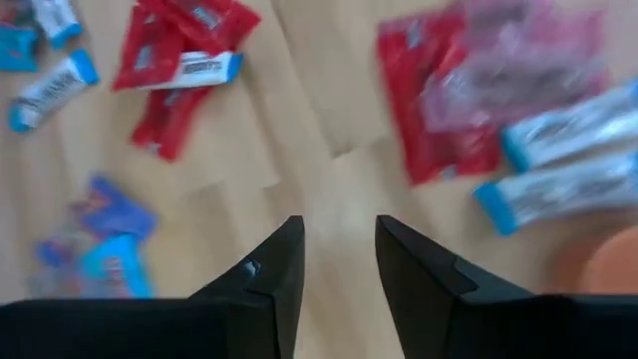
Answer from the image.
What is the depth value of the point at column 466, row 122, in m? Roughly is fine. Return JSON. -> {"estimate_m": 0.21}
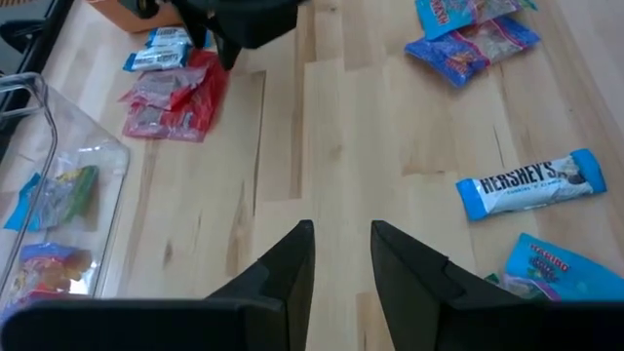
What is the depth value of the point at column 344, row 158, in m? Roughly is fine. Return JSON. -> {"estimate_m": 0.28}
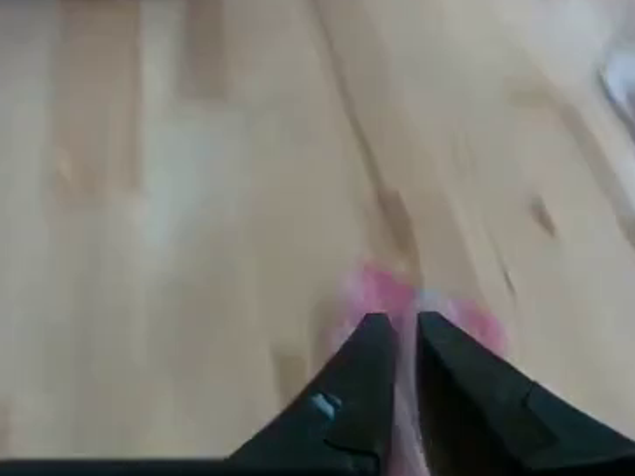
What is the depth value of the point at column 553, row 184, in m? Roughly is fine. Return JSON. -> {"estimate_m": 0.26}
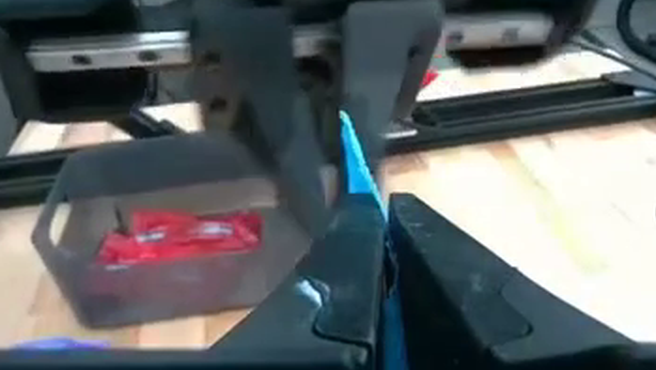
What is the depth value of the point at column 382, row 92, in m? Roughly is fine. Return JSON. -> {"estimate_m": 0.17}
